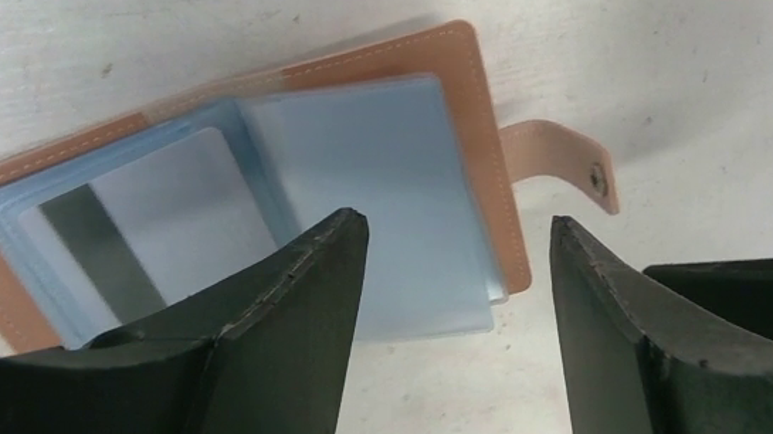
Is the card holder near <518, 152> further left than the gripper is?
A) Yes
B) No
B)

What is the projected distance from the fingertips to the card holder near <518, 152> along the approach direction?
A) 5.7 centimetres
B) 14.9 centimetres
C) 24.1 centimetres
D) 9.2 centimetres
A)

